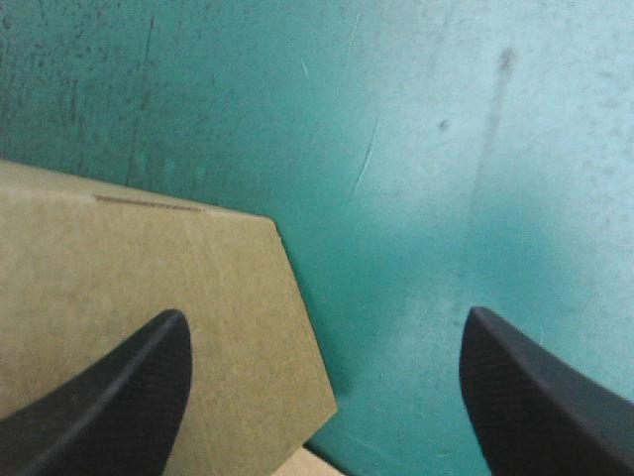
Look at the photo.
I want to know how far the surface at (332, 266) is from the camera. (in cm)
Somewhere near 25.3 centimeters.
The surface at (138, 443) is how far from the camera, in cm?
9.2 centimeters from the camera.
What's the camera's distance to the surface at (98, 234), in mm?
Roughly 140 millimeters.
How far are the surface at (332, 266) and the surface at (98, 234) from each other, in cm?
That's roughly 13.4 centimeters.
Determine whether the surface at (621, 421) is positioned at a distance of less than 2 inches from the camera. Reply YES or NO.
NO
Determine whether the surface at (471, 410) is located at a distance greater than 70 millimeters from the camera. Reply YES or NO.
YES
